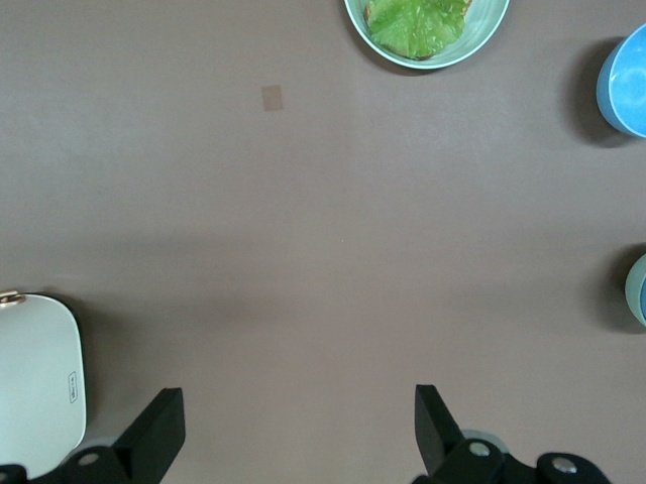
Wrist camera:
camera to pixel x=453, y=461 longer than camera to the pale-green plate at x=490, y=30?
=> Nope
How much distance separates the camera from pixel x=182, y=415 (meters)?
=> 0.150 meters
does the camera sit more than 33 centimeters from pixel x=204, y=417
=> Yep
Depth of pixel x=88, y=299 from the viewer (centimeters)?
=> 52.8 centimeters
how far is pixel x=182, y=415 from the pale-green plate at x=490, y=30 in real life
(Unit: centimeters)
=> 51.3 centimeters
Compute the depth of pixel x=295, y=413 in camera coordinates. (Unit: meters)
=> 0.565 meters
